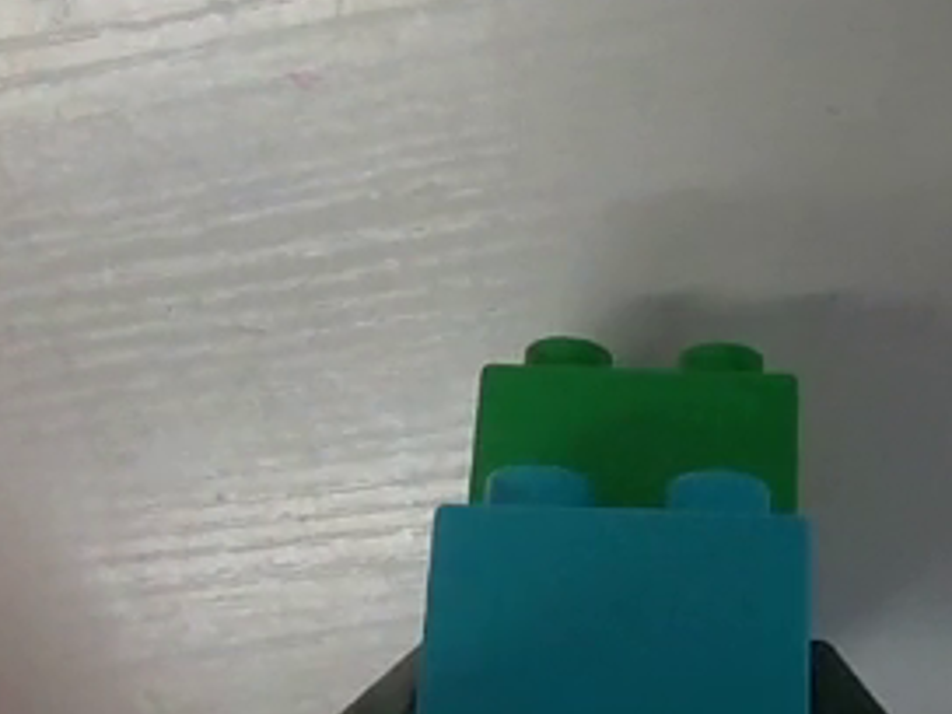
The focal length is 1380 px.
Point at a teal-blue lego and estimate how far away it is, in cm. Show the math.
Location: (617, 649)
Opposite edges: (424, 628), (809, 642)
Size in the image = sqrt((809 - 424)^2 + (642 - 628)^2) = 385 px
Real size: about 3.2 cm
Depth = focal length * real size / size in the image = 1380 * 3.2 / 385 = 11.5 cm
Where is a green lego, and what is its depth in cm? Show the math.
Location: (631, 428)
Opposite edges: (476, 417), (794, 430)
Size in the image = sqrt((794 - 476)^2 + (430 - 417)^2) = 318 px
Real size: about 3.1 cm
Depth = focal length * real size / size in the image = 1380 * 3.1 / 318 = 13.5 cm
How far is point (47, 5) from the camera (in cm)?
14.8
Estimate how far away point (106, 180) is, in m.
0.155
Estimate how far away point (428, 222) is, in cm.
15.4
